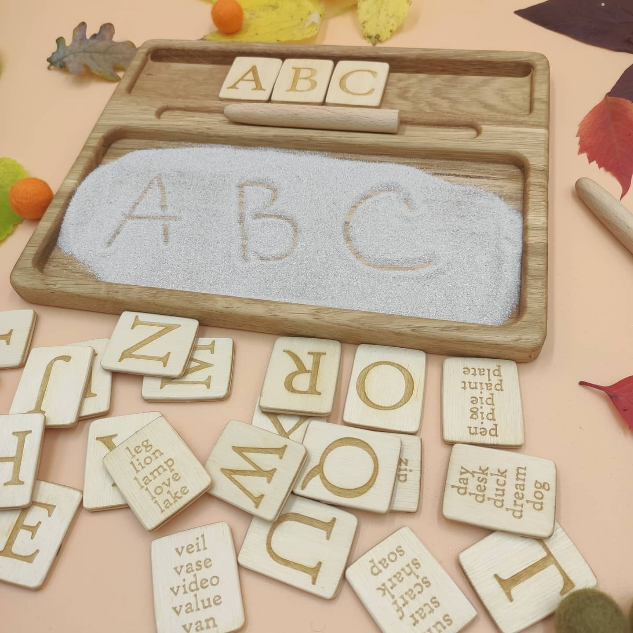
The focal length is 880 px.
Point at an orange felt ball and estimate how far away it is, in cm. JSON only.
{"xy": [30, 198], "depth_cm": 51.3}
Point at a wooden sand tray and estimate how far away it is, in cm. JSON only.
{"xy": [432, 139], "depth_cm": 50.2}
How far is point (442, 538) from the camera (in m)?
0.401
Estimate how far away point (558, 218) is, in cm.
49.0
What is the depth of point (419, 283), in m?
0.457
